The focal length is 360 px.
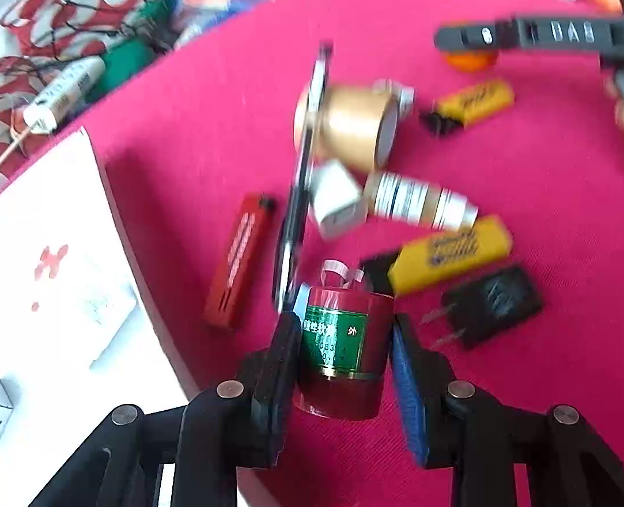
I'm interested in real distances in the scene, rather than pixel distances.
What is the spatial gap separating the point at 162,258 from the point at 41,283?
0.111 m

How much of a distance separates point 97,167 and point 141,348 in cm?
11.9

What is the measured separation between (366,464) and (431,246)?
10.9 centimetres

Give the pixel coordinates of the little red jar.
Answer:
[341,352]

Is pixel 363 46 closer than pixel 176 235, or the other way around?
pixel 176 235

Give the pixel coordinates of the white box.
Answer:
[30,324]

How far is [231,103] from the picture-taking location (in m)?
0.267

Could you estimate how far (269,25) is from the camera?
32.9 cm

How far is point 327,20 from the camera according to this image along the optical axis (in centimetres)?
31.6

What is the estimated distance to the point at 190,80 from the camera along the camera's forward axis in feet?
0.980

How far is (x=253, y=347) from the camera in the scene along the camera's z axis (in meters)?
0.171

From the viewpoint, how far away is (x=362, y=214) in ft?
0.618

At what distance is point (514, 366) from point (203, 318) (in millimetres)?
154

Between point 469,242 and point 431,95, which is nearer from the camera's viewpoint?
point 469,242

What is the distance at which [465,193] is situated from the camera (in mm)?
193

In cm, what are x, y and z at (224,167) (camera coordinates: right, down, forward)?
(-6.0, -5.8, 23.2)

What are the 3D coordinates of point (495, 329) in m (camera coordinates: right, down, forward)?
(0.083, 0.036, 0.145)

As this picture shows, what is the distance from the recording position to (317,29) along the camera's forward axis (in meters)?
0.309

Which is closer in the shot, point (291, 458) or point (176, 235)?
point (291, 458)
